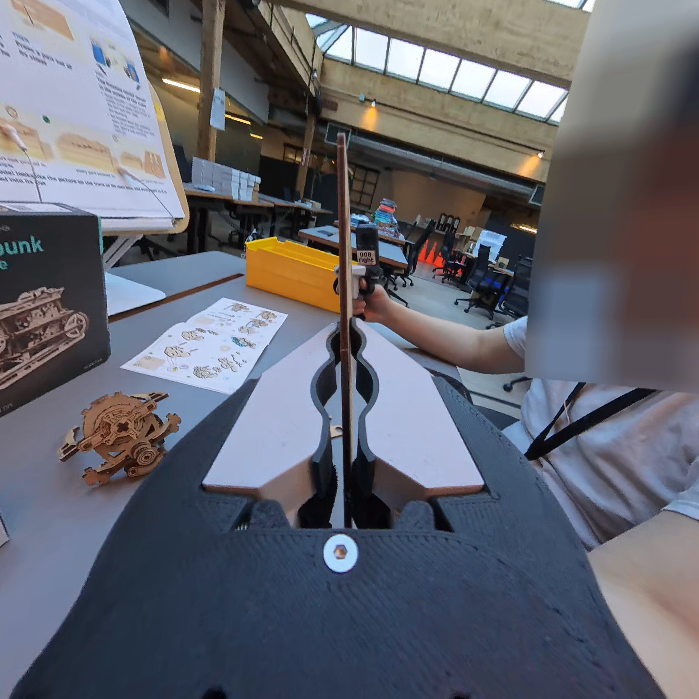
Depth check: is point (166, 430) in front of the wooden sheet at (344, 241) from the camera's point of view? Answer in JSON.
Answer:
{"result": false}
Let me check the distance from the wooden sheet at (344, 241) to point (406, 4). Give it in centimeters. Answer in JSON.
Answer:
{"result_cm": 502.3}
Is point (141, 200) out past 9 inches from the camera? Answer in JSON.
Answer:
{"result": true}
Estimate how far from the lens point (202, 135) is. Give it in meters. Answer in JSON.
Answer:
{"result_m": 3.999}
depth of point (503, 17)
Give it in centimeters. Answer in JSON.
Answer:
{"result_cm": 325.2}
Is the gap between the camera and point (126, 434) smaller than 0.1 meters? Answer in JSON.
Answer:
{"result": false}
